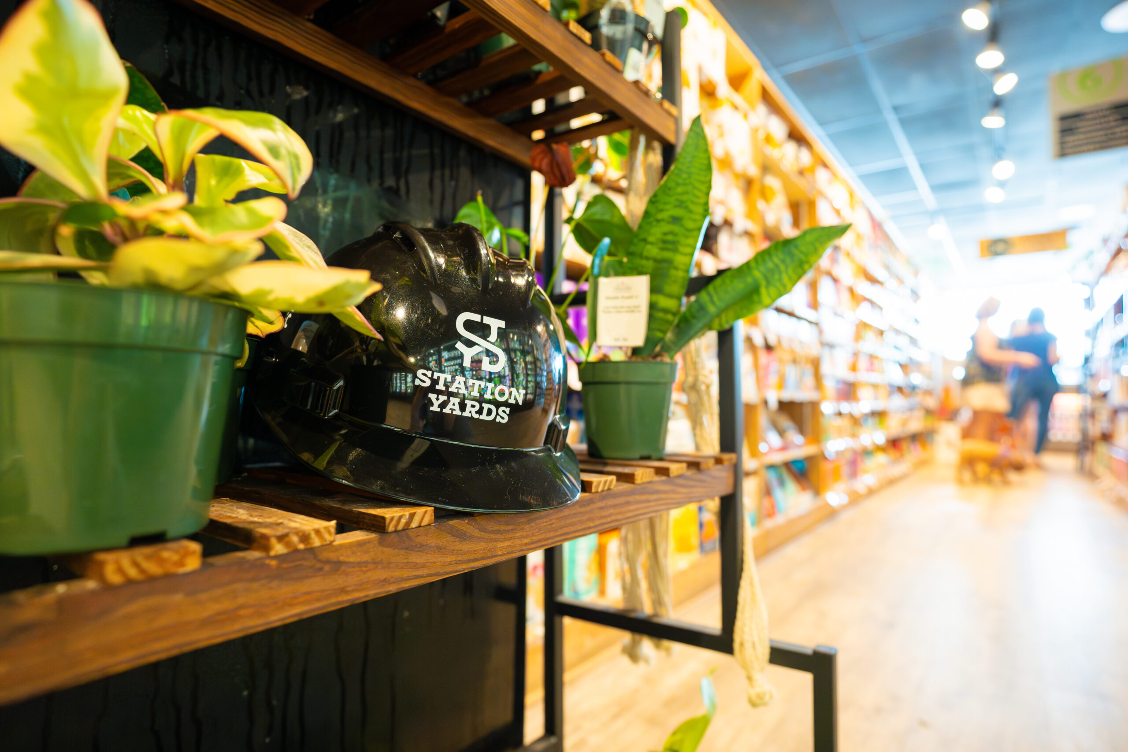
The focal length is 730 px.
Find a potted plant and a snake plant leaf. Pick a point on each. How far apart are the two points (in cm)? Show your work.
Potted plant: pixel (668, 317), depth ≈ 78.7 cm
Snake plant leaf: pixel (671, 234), depth ≈ 77.5 cm
Gap across the image ≈ 8.8 cm
Depth gap = 78.7 - 77.5 = 1.2 cm
Distance = sqrt(gap across the image^2 + depth gap^2) = sqrt(8.8^2 + 1.2^2) = 8.9 cm
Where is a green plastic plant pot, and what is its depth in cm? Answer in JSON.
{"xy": [627, 407], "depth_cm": 75.9}
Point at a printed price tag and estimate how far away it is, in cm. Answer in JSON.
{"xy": [621, 310], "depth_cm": 75.9}
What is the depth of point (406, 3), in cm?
64.4
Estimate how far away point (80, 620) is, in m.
0.331
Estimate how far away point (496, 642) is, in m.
0.949
